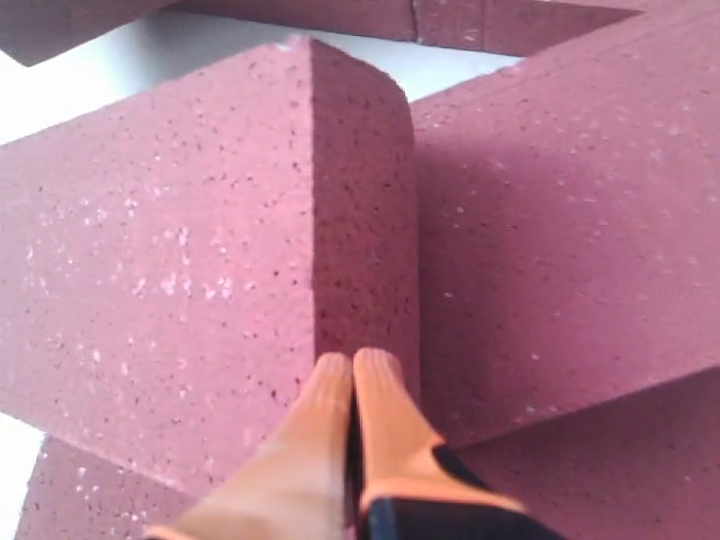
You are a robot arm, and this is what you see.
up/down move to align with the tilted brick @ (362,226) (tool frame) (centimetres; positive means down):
-2.6
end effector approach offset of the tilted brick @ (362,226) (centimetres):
3.7
